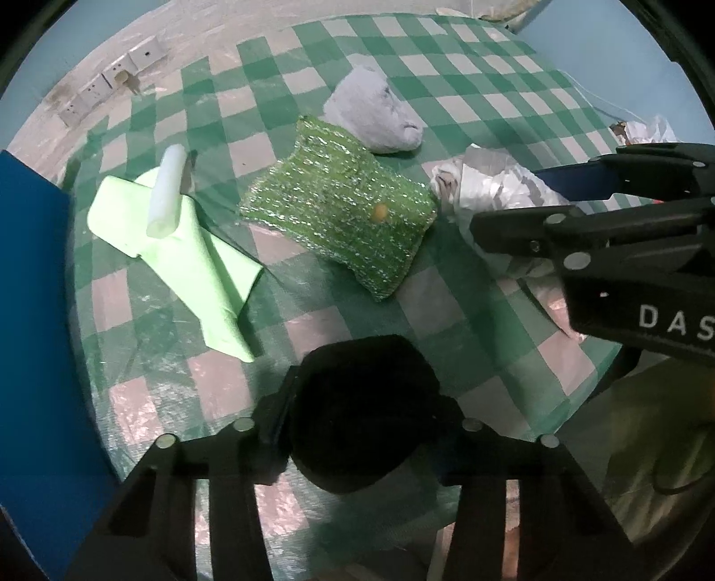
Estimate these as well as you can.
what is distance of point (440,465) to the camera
About 0.065 m.
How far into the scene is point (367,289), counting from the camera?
About 0.136 m.
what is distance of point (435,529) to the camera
About 0.098 m.
